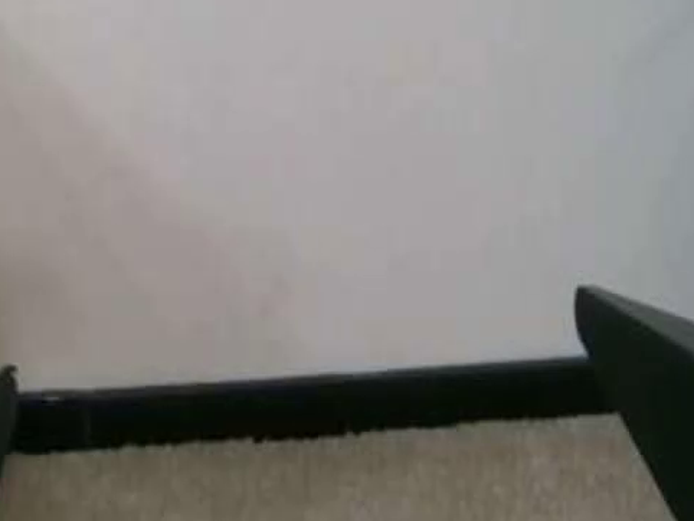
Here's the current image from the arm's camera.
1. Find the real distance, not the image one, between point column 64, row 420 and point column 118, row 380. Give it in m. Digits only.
0.063
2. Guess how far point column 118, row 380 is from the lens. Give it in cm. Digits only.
66.1
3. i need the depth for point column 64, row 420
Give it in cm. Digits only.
65.9
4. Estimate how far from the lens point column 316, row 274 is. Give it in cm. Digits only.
65.6
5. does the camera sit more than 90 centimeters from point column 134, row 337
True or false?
False.
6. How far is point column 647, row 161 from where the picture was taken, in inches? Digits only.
26.4
